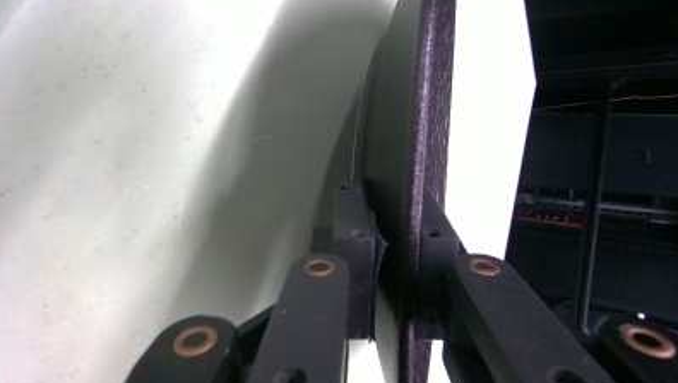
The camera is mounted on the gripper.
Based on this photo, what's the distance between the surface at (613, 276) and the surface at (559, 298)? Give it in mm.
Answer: 223 millimeters
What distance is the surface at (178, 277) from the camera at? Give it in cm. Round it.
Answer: 12 centimeters
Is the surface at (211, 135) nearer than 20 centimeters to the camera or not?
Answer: Yes
